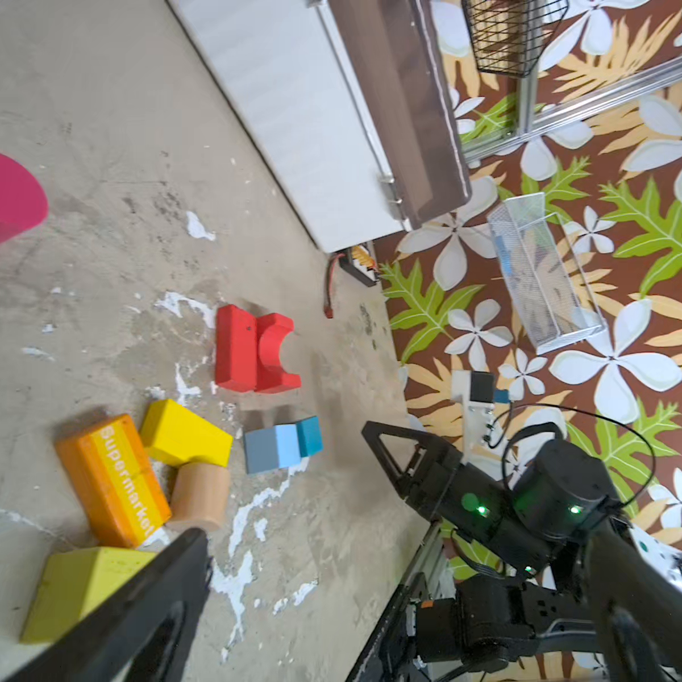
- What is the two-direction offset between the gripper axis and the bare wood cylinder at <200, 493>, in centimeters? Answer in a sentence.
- Shift 11.0 cm left and 8.4 cm down.
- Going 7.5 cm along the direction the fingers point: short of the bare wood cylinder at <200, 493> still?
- Yes.
